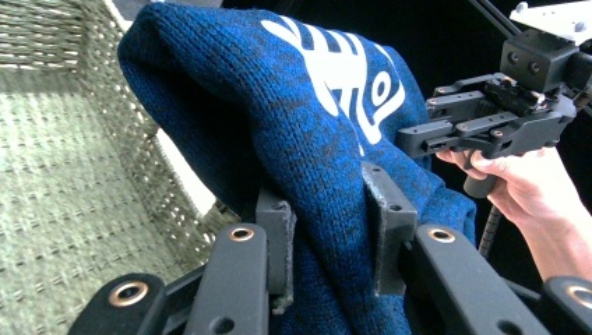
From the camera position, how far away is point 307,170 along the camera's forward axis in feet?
0.262

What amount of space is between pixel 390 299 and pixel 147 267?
0.227 m

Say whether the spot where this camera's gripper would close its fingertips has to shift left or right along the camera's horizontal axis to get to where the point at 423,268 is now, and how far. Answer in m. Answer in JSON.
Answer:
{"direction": "right", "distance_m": 0.017}

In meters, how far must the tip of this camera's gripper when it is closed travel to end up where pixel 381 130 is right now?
0.097

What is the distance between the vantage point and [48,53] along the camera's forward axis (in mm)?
289

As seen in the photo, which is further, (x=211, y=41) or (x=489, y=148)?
(x=489, y=148)

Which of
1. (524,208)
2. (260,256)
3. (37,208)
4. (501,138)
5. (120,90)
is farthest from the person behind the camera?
(524,208)

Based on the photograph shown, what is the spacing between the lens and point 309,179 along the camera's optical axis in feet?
0.262

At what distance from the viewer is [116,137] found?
291 millimetres

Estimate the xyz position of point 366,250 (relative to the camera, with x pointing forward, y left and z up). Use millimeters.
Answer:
(83, -20, -23)

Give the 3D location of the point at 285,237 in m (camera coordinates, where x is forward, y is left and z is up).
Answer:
(0.077, 0.002, -0.018)

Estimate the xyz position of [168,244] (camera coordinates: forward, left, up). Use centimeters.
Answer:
(27.0, 11.3, -7.0)

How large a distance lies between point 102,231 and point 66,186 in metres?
0.050

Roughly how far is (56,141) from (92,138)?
2.9cm

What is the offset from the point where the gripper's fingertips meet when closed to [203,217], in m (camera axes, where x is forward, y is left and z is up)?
(0.110, 0.078, -0.030)

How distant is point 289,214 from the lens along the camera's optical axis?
8.0cm

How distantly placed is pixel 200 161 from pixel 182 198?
0.154m

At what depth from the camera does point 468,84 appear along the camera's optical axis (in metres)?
0.258

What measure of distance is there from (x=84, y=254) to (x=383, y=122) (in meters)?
0.240

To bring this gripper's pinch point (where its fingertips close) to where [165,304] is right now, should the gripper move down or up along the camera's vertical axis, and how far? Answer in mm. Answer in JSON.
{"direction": "down", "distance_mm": 20}

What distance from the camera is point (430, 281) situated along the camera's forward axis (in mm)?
60

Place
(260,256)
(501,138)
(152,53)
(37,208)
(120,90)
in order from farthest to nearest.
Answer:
(120,90)
(37,208)
(501,138)
(152,53)
(260,256)

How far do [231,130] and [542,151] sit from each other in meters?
0.277

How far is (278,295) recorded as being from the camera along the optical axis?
0.264ft

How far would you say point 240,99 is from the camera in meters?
0.078

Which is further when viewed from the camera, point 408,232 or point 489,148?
point 489,148

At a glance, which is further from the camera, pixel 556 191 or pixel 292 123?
pixel 556 191
